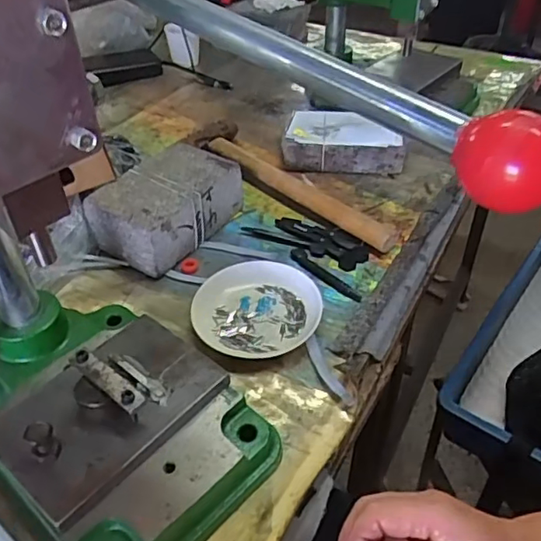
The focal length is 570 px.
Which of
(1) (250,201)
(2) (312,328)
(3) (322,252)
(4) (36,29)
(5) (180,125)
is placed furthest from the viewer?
(5) (180,125)

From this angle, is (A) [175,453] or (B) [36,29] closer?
(B) [36,29]

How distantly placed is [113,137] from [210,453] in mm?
483

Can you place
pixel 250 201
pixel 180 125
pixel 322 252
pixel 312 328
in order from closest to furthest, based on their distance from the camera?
pixel 312 328, pixel 322 252, pixel 250 201, pixel 180 125

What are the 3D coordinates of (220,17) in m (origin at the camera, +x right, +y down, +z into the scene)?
(-0.023, -0.114, 0.254)

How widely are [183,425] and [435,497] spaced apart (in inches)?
6.90

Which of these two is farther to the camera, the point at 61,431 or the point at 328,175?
the point at 328,175

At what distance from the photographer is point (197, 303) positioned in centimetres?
53.8

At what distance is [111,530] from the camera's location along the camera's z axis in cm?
36.8

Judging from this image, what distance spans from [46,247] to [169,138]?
0.492 metres

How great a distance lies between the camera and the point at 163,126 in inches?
31.52

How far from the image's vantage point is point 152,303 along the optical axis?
0.556 metres

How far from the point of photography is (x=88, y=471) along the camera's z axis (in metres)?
0.377

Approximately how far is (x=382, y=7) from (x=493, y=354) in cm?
50.5

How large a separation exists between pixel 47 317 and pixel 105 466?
0.151m

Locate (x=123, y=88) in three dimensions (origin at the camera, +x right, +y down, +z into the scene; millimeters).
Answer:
(-226, -281, 878)

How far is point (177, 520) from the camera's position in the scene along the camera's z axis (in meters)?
0.367

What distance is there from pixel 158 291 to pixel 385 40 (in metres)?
0.666

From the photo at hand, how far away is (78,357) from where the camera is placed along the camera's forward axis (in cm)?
41.1

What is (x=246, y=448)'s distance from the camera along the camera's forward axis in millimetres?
412

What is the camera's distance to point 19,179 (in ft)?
0.870

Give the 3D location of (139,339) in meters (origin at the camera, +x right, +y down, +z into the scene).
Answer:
(-0.104, 0.055, 0.457)

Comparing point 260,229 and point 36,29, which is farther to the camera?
point 260,229
